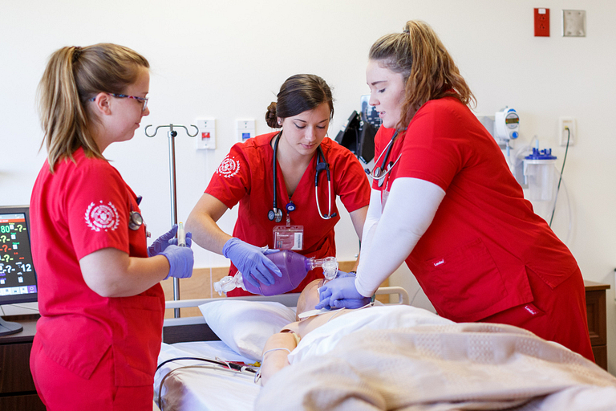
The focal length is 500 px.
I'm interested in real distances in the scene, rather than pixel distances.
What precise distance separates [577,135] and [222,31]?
222cm

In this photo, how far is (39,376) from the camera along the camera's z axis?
1.04 m

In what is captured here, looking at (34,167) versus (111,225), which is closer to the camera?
(111,225)

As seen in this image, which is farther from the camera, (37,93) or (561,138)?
(561,138)

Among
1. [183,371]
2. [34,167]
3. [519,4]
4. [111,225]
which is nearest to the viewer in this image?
[111,225]

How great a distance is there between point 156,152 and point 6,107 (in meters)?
0.74

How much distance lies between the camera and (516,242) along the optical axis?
1.16 meters

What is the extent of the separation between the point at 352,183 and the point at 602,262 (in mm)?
2069

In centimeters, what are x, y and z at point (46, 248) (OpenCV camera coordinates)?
(-54, 9, 102)

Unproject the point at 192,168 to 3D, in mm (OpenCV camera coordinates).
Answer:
(-628, -203, 2711)

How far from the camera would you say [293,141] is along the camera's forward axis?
6.02ft

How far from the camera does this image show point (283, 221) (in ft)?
6.32

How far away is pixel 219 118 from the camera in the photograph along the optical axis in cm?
271

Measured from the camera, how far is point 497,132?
2.95 meters

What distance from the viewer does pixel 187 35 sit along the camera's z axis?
2.64 metres

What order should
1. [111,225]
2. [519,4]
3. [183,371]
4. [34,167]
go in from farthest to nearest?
1. [519,4]
2. [34,167]
3. [183,371]
4. [111,225]

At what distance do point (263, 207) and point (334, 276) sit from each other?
0.39 metres

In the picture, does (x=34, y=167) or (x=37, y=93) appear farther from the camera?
(x=34, y=167)

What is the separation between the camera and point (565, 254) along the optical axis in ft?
3.98

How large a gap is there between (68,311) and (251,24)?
207 cm

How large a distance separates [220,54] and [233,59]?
0.07m

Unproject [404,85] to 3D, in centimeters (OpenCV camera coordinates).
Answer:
(25, -31, 126)

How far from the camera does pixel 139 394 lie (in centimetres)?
106
